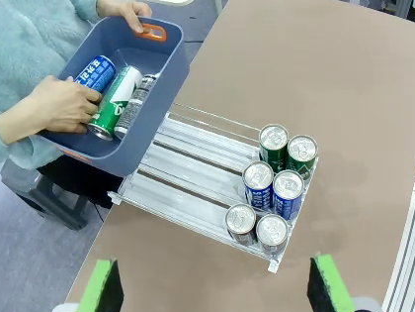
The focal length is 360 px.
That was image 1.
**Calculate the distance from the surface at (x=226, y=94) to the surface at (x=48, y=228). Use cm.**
~137.5cm

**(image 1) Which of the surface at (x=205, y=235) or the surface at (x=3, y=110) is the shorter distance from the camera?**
The surface at (x=3, y=110) sits closer.

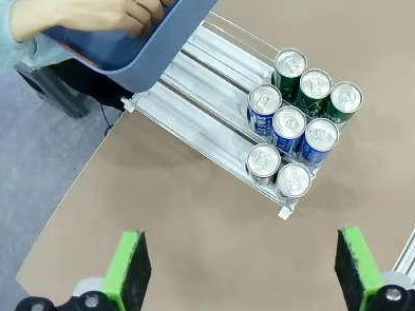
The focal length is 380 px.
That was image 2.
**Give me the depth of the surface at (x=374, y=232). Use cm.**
64.1cm.

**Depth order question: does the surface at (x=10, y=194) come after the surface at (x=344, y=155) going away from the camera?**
yes

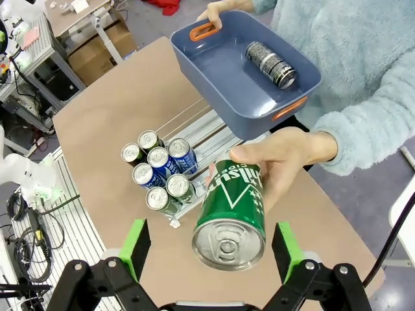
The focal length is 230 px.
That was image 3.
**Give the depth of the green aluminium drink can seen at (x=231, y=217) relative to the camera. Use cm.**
That's 15.5cm.

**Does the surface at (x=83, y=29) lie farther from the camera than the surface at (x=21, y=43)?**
yes

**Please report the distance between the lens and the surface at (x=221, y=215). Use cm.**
15.8cm, roughly.

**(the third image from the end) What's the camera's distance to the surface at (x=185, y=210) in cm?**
Roughly 72.4cm from the viewpoint.

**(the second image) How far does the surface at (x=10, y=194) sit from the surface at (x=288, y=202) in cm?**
It's about 152.1cm.

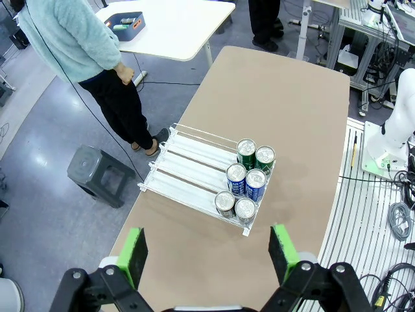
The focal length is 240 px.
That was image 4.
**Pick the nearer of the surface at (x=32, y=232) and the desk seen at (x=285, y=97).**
The desk seen at (x=285, y=97) is the nearer one.

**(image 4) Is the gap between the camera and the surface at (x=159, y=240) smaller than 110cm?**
yes

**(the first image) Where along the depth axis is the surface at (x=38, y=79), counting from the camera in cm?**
I'd say 61.2cm.

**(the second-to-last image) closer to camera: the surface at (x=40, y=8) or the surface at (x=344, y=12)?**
Going with the surface at (x=344, y=12).

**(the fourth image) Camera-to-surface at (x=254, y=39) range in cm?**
220.3cm.

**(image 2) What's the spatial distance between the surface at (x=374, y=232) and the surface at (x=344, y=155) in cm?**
15.5cm or so.

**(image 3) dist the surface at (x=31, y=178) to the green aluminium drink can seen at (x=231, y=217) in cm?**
They're about 91.4cm apart.

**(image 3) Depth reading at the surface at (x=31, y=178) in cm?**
The surface at (x=31, y=178) sits about 73.5cm away.

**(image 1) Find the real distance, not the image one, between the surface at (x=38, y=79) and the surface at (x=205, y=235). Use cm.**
Around 44.4cm.

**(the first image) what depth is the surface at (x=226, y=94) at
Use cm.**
Estimated at 83.5cm.

